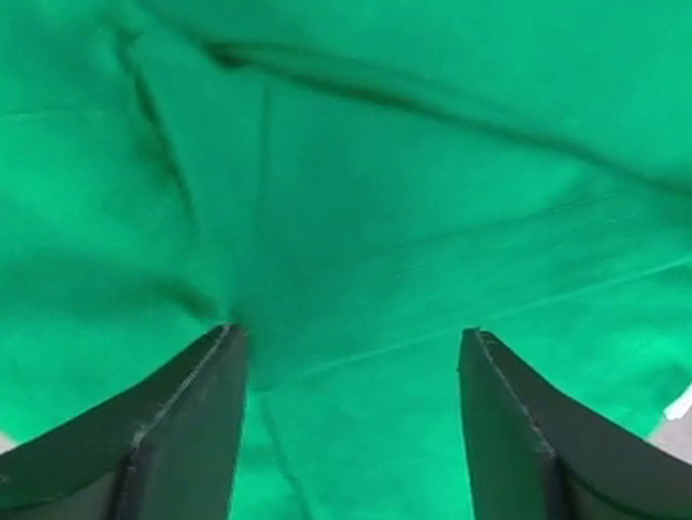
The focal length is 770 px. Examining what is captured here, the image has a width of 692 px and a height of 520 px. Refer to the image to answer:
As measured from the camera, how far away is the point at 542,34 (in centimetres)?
18.3

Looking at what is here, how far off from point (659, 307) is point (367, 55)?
116 mm

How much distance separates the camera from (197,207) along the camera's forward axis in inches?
6.31

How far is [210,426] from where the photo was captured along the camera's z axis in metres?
0.116

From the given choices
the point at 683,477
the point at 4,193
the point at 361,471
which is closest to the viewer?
the point at 683,477

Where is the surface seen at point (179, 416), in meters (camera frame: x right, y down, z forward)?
(-0.021, 0.020, 0.098)

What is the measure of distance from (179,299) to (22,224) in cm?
3.7

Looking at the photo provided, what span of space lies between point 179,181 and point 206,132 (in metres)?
0.012

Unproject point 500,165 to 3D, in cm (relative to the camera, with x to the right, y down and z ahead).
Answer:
(3.8, -2.3, 18.8)

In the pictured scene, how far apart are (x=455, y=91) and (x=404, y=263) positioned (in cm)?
4.3

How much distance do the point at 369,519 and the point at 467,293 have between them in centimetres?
6.3

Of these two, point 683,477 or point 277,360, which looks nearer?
point 683,477

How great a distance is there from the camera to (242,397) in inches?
5.67

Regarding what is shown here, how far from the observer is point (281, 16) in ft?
0.533

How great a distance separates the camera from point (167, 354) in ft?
0.578

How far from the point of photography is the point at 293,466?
18.3cm

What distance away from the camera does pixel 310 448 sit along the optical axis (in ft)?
0.602

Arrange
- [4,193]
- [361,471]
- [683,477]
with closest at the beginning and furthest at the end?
[683,477] < [4,193] < [361,471]

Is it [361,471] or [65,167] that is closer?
[65,167]

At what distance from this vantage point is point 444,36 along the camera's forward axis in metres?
0.175

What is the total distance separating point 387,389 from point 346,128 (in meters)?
0.065

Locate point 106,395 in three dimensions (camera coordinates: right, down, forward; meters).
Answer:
(-0.053, 0.030, 0.173)

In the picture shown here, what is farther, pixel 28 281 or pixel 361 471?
pixel 361 471
